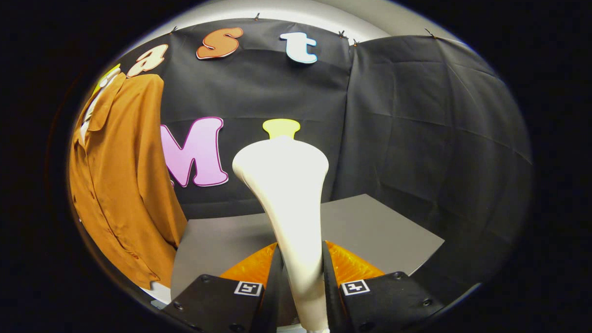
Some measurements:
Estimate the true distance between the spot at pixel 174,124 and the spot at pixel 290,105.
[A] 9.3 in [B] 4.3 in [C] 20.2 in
[C]
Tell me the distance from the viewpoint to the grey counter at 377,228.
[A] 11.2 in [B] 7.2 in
[A]
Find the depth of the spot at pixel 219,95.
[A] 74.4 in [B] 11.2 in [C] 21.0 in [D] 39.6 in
[C]
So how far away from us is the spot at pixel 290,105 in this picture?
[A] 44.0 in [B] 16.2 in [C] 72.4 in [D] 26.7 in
[D]
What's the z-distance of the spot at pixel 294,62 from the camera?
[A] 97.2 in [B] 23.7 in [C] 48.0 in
[B]
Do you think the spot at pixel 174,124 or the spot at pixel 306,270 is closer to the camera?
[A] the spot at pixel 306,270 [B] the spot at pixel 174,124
[A]
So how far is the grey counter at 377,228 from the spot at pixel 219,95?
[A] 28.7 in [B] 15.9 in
[A]
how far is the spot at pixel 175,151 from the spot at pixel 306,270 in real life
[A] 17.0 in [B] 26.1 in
[B]
